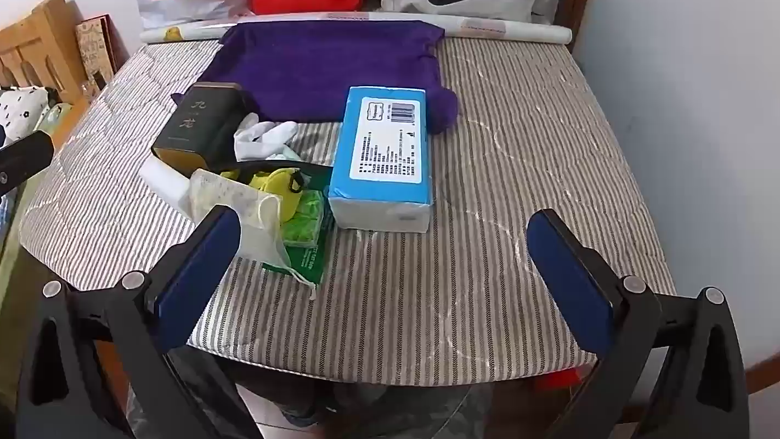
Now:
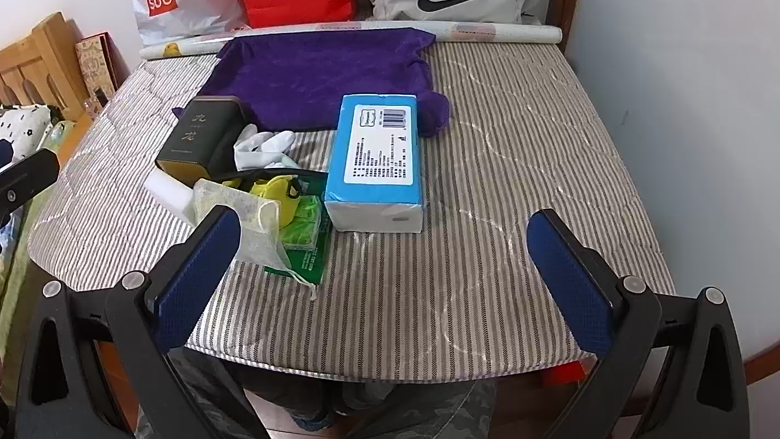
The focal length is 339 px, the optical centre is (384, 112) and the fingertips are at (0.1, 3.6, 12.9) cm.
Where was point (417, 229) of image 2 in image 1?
[423, 229]
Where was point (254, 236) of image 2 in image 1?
[253, 232]
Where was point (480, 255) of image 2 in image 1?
[486, 258]
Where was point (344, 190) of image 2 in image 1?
[350, 186]
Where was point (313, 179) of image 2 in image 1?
[316, 173]
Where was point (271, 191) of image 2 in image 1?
[273, 184]
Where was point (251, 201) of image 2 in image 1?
[251, 195]
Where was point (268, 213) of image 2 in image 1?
[269, 208]
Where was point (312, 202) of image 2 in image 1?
[314, 197]
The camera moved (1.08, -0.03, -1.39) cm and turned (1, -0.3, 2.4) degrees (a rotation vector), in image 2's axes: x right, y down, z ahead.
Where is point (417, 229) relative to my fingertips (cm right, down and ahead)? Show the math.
Match in image 1: (423, 229)
Lens distortion: small
Corrected for the turn = (423, 229) rotated by (-1, 0.3, -2.4) degrees = (430, 234)
Disparity in x = 430 - 417 = 13 px
Pixels from centre = 430 - 384 = 46 px
Depth = (focal length * move right - pixels from centre * move ahead) / disparity = (339 * 1.08 - 46 * (-1.39)) / 13 = (366.12 - (-63.94)) / 13 = 430.06 / 13 = 33.1 cm
Right of the camera ~ 3.4 cm
Down from the camera ~ 12.0 cm
From the fingertips = (right, down, depth) - fingertips = (3.4, 12.0, 33.1) - (0.1, 3.6, 12.9) = (3.3, 8.4, 20.2) cm
Between the fingers? no
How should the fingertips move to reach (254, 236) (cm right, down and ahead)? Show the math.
Match in image 1: (253, 232)
Lens distortion: too large to triangulate
Depth by eye ~ 26.5 cm
Right of the camera ~ -11.3 cm
Down from the camera ~ 10.8 cm
From the fingertips = (right, down, depth) - fingertips = (-11.3, 10.8, 26.5) - (0.1, 3.6, 12.9) = (-11.4, 7.2, 13.6) cm
Between the fingers? no
